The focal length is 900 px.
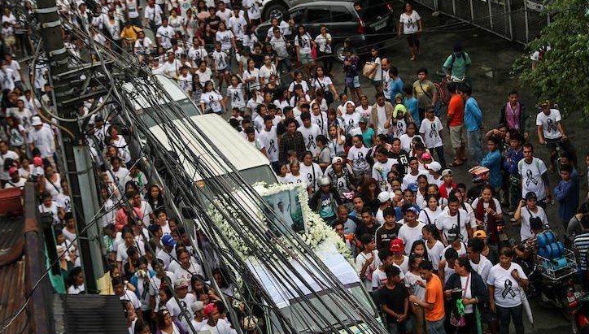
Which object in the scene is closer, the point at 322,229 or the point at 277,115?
the point at 322,229

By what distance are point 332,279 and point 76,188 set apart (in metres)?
4.73

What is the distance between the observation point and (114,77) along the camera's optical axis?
406 inches

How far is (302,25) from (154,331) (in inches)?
450

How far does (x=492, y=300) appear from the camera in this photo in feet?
36.2

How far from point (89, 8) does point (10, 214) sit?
62.8 ft

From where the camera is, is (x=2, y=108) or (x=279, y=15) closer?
(x=2, y=108)

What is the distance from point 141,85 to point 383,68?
8.88m

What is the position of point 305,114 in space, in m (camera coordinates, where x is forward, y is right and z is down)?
(16.08, 0.20, -0.94)

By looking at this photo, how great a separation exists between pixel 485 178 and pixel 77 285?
6205 mm

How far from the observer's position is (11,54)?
25.4 meters

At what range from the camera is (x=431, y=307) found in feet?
35.7

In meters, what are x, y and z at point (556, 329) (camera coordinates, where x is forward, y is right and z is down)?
(11.69, 3.40, 2.11)

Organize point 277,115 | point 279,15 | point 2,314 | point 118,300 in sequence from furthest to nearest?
point 279,15 → point 277,115 → point 118,300 → point 2,314

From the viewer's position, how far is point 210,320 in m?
10.4

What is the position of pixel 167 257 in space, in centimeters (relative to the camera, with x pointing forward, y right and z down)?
(1243, -174, 124)

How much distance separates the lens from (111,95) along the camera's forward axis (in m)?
9.99

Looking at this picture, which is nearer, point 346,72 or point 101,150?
point 101,150

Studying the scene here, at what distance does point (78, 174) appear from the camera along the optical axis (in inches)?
425

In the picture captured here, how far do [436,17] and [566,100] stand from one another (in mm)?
12846

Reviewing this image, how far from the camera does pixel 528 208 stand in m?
12.3

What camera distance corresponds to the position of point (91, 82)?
40.4 ft

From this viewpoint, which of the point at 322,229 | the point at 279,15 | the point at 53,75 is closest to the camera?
the point at 53,75
